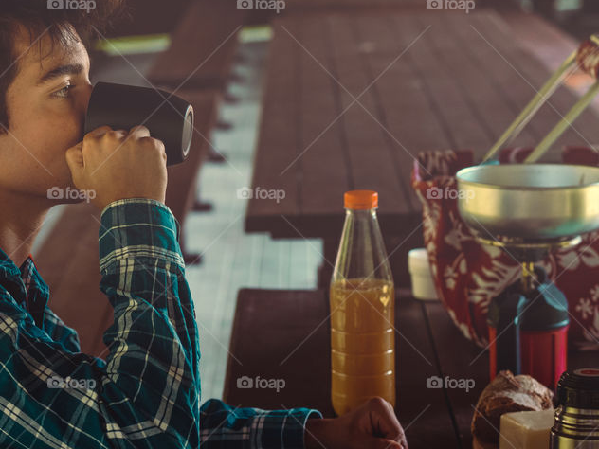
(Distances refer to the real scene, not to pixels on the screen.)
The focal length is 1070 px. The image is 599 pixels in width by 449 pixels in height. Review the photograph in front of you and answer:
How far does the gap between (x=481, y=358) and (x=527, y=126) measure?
5.91ft

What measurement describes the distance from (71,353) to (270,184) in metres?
1.57

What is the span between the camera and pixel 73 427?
102 centimetres

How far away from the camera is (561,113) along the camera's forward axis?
3399mm

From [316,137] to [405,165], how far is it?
0.43 metres

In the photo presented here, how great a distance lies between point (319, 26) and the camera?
5.76 metres

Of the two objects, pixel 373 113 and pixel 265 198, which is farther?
pixel 373 113

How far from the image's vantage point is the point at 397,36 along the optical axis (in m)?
5.27

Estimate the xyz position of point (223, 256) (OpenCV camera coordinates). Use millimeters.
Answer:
(-336, 140, 4723)

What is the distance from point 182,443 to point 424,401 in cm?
51

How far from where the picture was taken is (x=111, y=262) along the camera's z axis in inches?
45.2

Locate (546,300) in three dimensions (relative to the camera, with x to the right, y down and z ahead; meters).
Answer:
(0.32, 0.10, 1.41)

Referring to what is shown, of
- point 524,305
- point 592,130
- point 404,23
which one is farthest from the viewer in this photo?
point 404,23

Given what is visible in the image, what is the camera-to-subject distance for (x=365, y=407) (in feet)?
4.14

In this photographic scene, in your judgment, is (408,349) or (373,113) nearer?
(408,349)

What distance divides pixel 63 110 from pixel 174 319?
0.95 feet

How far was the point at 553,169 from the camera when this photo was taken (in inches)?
59.4

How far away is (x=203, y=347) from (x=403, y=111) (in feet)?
3.50

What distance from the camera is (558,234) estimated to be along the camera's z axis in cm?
138

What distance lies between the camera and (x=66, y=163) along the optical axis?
48.3 inches

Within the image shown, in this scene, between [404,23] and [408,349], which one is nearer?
[408,349]

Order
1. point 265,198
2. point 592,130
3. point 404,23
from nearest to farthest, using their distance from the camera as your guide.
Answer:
point 265,198 → point 592,130 → point 404,23

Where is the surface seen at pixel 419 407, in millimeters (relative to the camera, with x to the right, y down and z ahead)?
(160, 245, 1447)
